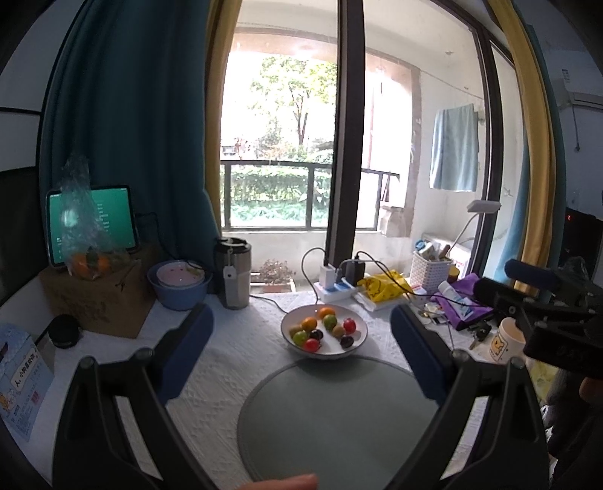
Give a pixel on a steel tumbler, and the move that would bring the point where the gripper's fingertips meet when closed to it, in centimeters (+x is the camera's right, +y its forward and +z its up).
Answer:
(233, 277), offset (-14.6, 36.0, -4.0)

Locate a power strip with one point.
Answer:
[335,288]

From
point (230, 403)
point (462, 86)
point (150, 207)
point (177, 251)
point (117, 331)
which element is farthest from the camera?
point (462, 86)

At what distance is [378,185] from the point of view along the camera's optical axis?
227.2cm

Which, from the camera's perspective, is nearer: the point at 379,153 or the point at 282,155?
the point at 282,155

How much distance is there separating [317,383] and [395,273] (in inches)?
16.01

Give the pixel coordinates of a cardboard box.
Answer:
(94, 302)

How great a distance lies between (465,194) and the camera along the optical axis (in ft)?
4.73

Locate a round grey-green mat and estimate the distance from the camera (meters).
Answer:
[339, 422], 0.258 meters

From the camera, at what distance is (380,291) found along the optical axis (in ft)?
1.82

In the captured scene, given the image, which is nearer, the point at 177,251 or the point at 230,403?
the point at 230,403

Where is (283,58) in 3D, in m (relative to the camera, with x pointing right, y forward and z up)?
(-0.133, 1.414, 1.489)

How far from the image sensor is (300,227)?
2149mm

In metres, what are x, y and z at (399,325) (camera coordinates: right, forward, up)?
(0.049, 0.101, -0.040)

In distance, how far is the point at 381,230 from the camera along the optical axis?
233.9 centimetres

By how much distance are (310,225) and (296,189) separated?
0.38 metres

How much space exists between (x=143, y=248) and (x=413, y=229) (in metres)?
2.47

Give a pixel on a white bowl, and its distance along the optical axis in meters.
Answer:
[355, 346], 0.413 meters

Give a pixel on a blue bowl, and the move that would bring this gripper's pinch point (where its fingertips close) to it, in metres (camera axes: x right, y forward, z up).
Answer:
(180,297), offset (-0.265, 0.326, -0.087)

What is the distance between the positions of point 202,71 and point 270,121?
58.76 inches

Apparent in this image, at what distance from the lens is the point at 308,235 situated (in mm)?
2091

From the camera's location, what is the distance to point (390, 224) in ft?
7.42

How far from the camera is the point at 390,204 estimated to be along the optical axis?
2.28 metres
